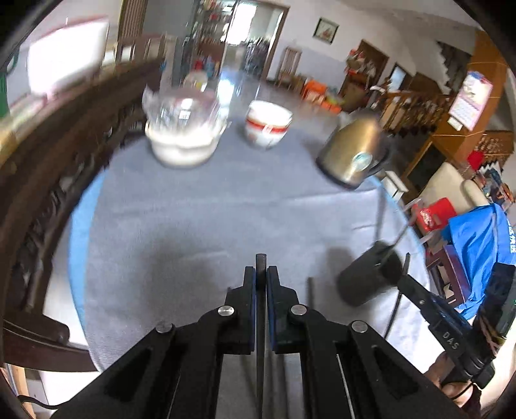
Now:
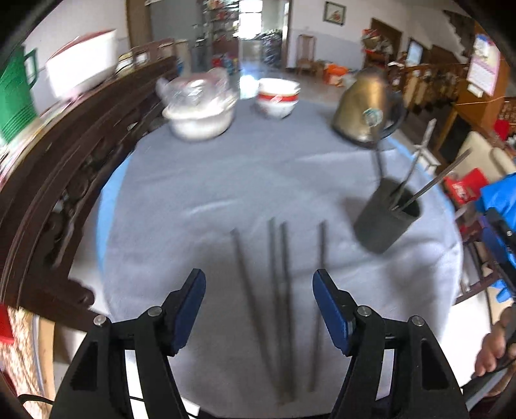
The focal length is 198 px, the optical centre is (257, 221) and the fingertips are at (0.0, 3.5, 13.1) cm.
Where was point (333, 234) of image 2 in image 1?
[319, 291]
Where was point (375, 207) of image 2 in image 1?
[361, 266]
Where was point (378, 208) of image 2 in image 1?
[364, 266]
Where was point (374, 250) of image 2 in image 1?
[353, 304]
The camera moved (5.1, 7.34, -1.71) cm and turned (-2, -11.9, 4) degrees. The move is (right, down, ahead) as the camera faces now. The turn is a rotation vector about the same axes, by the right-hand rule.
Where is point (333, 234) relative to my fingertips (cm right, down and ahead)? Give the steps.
Same point in image 1: (319, 291)
Lens distortion: too large to triangulate
Depth by eye ≈ 29.9 cm
Right of the camera ≈ 12.1 cm
Down from the camera ≈ 2.1 cm
From the fingertips = (right, down, depth) − fingertips = (12.1, 2.1, 29.9) − (0.0, 3.5, 13.1) = (12.1, -1.4, 16.8) cm
Between the fingers? no
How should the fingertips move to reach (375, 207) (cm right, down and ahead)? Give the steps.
Same point in image 1: (361, 266)
Lens distortion: too large to triangulate
Depth by eye ≈ 23.6 cm
Right of the camera ≈ 16.0 cm
Down from the camera ≈ -1.8 cm
From the fingertips = (right, down, depth) − fingertips = (16.0, -1.8, 23.6) − (0.0, 3.5, 13.1) = (16.0, -5.3, 10.5) cm
Between the fingers? no
